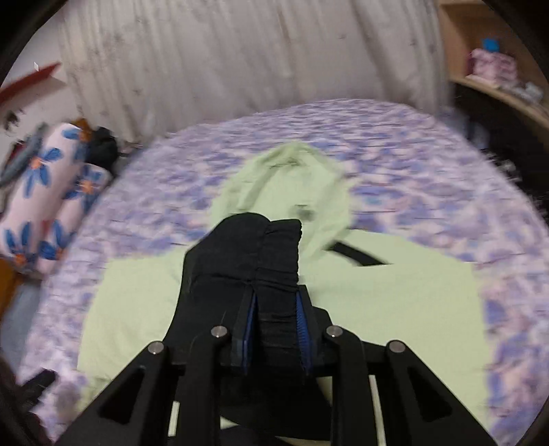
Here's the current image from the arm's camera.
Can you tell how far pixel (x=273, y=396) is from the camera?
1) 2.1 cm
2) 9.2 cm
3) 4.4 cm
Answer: 2)
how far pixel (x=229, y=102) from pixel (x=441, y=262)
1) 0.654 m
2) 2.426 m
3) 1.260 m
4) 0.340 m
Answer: 3)
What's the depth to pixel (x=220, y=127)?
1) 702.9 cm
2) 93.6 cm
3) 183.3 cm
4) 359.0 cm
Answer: 2)
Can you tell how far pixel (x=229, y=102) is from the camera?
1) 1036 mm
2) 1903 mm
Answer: 1)
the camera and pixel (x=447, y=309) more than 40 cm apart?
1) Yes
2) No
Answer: 2)
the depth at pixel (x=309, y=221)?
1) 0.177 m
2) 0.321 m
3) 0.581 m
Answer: 2)
